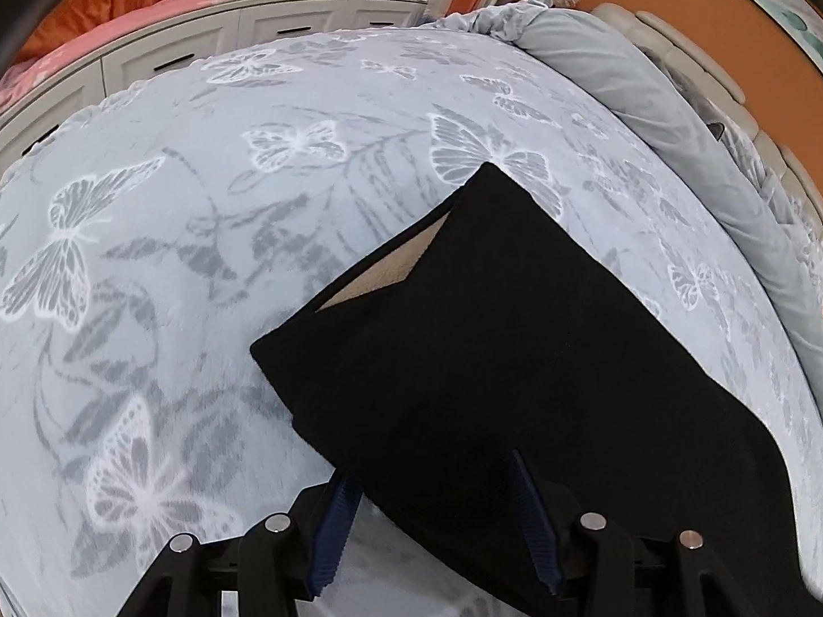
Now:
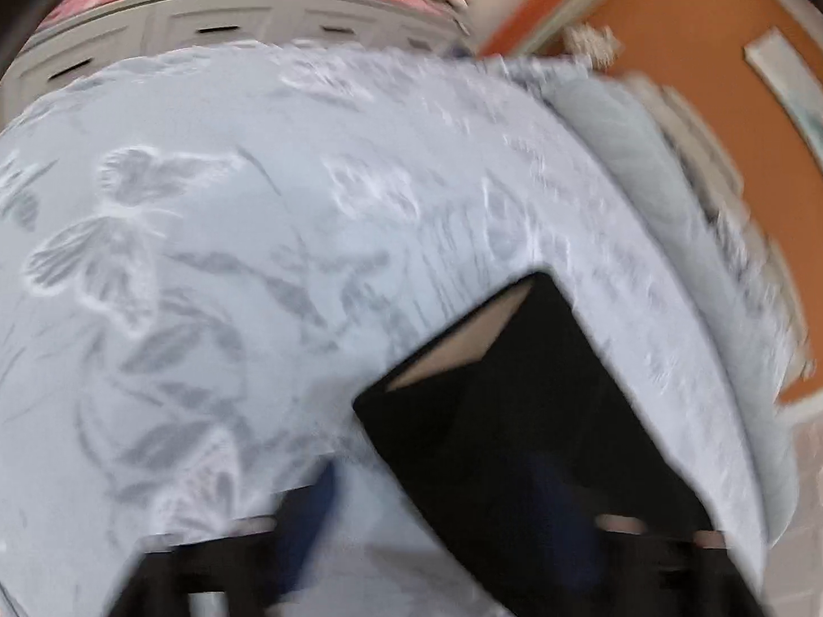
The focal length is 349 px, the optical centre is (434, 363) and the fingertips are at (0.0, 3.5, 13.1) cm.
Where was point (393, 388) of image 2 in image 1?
[293, 324]
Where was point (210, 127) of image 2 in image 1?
[139, 141]
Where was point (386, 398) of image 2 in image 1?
[284, 335]
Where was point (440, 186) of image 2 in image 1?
[374, 125]
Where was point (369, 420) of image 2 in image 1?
[266, 362]
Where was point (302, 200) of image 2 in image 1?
[217, 173]
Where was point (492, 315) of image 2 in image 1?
[433, 228]
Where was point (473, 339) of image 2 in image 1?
[402, 256]
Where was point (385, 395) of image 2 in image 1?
[282, 332]
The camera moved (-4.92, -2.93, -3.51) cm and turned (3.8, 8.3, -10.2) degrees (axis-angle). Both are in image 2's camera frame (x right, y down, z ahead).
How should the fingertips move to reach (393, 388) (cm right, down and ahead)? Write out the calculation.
In image 1: (293, 324)
Lens distortion: small
Without the rotation = (293, 324) rotated by (-3.8, -8.3, 10.2) degrees = (240, 315)
Shift in x = 240 − 393 = -153 px
Pixels from centre = 240 − 434 = -194 px
Depth = (focal length × move right − pixels from centre × move ahead) / shift = (349 × (-4.92) − (-194) × (-3.51)) / (-153) = (-1717.08 − 680.94) / (-153) = -2398.02 / (-153) = 15.7 cm
Right of the camera = (x − centre x) × depth / focal length = (393 − 434) × 15.7 / 349 = -1.8 cm
Down from the camera = (y − centre y) × depth / focal length = (388 − 363) × 15.7 / 349 = 1.1 cm
Offset = (right, down, depth) − fingertips = (-1.8, 1.1, 15.7) − (0.0, 3.5, 13.1) = (-1.8, -2.4, 2.6) cm
Would closing now pinch that exact spot? no
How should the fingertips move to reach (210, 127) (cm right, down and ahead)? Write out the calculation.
In image 1: (139, 141)
Lens distortion: too large to triangulate
Depth ≈ 15.6 cm
Right of the camera ≈ -15.0 cm
Down from the camera ≈ -15.9 cm
Offset = (right, down, depth) − fingertips = (-15.0, -15.9, 15.6) − (0.0, 3.5, 13.1) = (-15.0, -19.4, 2.5) cm
Would closing now pinch that exact spot? no
